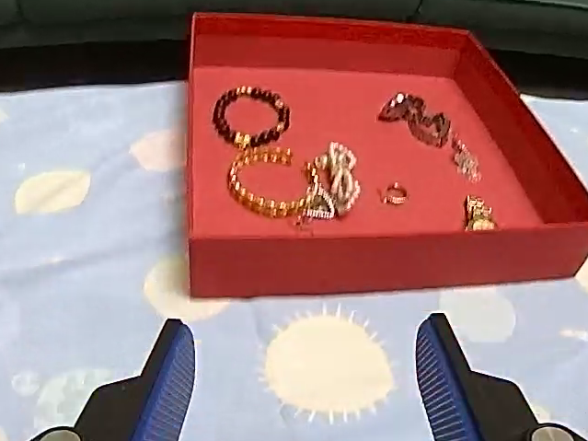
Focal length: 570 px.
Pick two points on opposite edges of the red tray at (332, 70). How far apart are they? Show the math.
Physical size ≈ 25.4 cm
Opposite edges: (187, 156), (562, 156)
Size in pixels = 562 − 187 = 375 px
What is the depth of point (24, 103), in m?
0.398
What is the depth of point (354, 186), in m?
0.353
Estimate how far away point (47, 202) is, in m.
0.328
